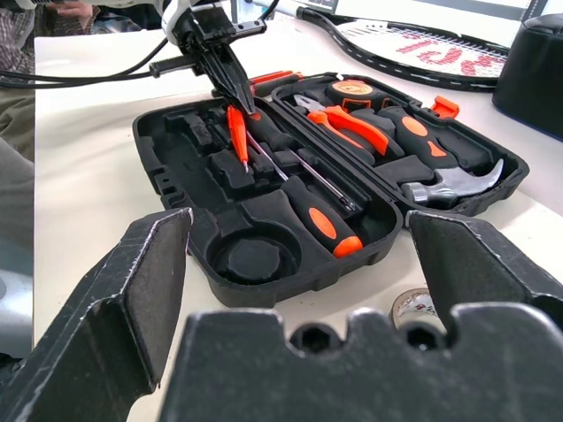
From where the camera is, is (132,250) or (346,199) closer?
(132,250)

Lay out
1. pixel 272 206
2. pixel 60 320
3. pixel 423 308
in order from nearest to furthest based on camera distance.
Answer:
1. pixel 60 320
2. pixel 423 308
3. pixel 272 206

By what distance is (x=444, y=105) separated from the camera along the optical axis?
0.374 meters

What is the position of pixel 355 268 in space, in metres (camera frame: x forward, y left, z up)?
(0.219, -0.046, -0.036)

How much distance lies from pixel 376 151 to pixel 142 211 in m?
0.212

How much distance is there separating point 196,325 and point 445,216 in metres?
0.064

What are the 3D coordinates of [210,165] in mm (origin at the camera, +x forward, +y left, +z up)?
(297, 60, 39)

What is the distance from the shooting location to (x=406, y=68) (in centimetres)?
51.5

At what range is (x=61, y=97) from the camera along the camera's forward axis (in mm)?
422

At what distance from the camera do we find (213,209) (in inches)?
10.31

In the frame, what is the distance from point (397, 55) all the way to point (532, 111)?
10.37 inches

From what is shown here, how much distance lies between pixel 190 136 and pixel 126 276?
291mm

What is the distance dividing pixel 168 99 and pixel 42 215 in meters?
0.222

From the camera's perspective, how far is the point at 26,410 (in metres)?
0.048

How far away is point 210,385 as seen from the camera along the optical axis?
43 mm

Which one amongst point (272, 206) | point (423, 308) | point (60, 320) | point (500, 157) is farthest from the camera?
point (500, 157)

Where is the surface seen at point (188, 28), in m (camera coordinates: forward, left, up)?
(0.318, 0.085, 0.169)

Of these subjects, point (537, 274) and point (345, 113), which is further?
point (345, 113)

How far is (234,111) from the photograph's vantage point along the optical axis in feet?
1.105

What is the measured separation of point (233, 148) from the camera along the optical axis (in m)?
0.323

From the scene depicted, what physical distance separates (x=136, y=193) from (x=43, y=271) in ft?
0.297

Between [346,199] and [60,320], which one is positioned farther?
[346,199]

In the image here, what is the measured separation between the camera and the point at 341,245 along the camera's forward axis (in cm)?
21.9
